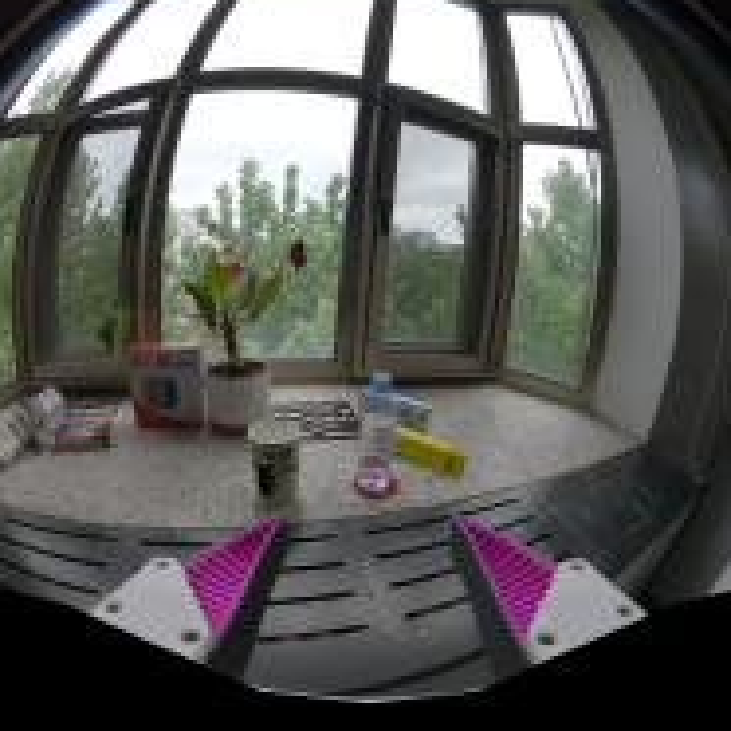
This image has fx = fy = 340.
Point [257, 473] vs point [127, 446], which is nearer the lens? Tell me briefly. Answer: Point [257, 473], it seems.
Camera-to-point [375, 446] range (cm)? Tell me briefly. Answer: 59.1 cm or so.
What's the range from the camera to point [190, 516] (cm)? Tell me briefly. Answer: I'd say 48.2 cm.
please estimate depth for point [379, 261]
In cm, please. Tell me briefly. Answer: Estimated at 108.0 cm.
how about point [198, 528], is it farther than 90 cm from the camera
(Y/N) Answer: N
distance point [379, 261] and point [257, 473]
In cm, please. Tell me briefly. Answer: About 79.0 cm apart.
